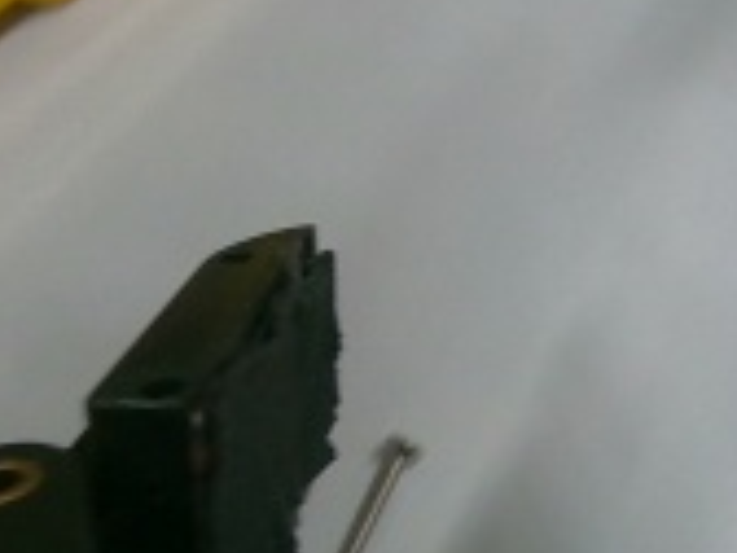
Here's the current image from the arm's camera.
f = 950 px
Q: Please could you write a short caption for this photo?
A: Gripper close-up over a pale surface
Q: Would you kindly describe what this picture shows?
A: A blurry close-up shows a dark gripper finger with a ragged-edged pad at the lower left, a thin metal rod beside it, and a plain greyish-white surface behind, with a bit of yellow in the top left corner.
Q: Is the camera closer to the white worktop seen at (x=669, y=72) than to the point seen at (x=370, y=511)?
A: no
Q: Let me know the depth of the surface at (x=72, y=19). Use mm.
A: roughly 207 millimetres
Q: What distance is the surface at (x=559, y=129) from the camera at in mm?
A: roughly 199 millimetres
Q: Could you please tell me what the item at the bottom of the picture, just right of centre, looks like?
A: A thin, shiny metal rod
